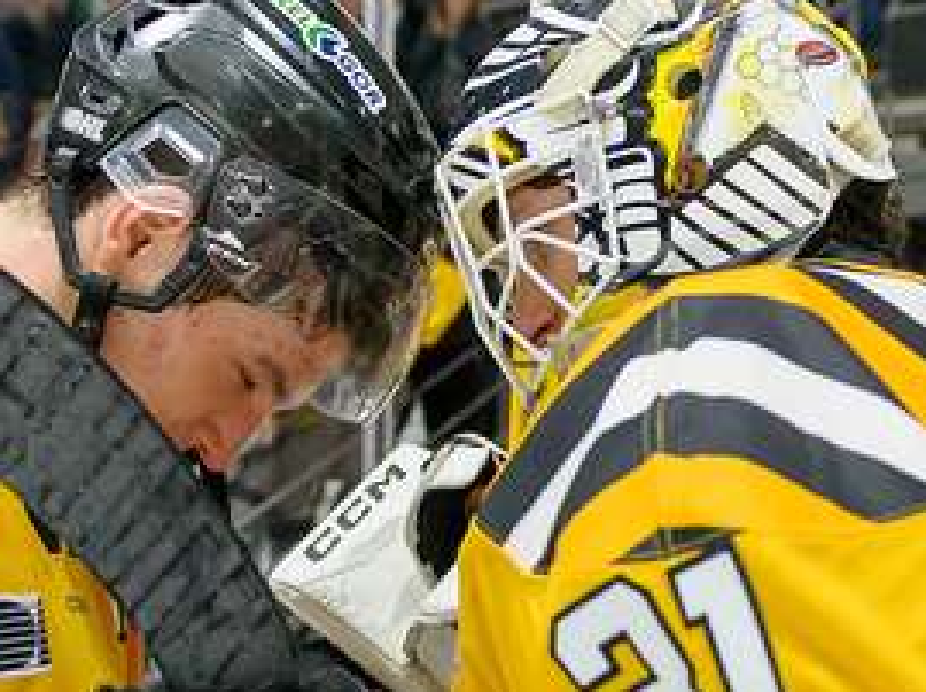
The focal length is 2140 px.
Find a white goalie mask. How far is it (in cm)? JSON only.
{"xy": [648, 139], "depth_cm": 136.6}
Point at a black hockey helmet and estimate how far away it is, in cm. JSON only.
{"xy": [256, 163], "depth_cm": 133.6}
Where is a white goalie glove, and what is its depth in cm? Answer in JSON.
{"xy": [394, 569], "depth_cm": 147.6}
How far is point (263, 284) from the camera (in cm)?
136.4
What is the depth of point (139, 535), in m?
1.222
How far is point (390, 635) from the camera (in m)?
1.451
